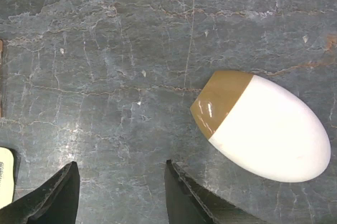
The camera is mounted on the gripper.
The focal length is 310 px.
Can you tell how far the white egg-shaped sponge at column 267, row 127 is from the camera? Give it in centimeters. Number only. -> 20.9
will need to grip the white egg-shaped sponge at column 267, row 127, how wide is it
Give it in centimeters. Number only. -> 6.1
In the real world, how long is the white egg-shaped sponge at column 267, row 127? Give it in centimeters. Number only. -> 9.9
